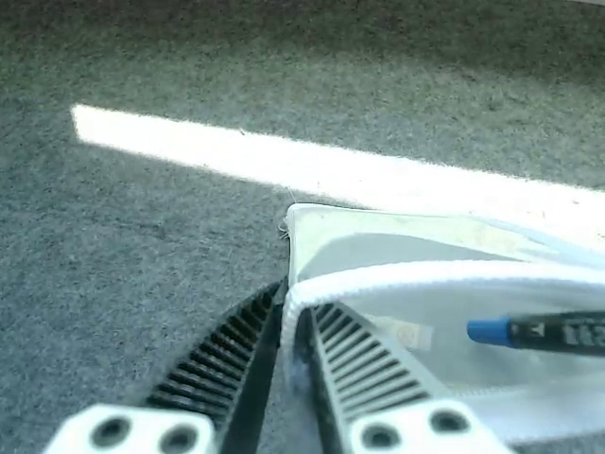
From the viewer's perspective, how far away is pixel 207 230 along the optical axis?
305 mm

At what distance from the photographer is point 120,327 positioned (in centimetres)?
27.9

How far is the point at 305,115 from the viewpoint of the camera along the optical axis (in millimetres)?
344

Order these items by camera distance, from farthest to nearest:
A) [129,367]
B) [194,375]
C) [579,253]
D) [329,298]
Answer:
[579,253] > [129,367] > [329,298] > [194,375]

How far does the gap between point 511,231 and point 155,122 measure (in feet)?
0.915

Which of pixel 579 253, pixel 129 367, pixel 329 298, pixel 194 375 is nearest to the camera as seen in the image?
pixel 194 375

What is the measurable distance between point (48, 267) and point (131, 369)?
0.311 feet

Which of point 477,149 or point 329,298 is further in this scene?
point 477,149

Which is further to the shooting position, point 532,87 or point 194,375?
point 532,87

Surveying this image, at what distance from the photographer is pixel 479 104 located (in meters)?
0.350

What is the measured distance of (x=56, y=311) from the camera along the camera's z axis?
0.929 ft

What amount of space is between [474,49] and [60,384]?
405 mm

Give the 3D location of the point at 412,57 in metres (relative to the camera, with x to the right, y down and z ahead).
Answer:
(0.095, -0.146, 0.369)

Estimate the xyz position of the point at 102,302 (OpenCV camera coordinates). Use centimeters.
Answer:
(-13.3, 5.0, 28.6)

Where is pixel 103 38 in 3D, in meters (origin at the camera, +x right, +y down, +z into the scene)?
(-0.174, -0.165, 0.375)

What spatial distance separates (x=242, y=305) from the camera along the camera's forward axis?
4.83 inches

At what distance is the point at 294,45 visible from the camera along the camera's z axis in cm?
37.3

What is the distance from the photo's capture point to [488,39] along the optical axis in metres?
0.378

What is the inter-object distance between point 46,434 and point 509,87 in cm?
41.6

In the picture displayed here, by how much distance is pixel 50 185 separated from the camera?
319 mm

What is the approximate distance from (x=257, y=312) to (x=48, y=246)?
0.241 m

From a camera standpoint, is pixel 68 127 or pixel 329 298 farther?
pixel 68 127

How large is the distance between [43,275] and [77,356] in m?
0.062
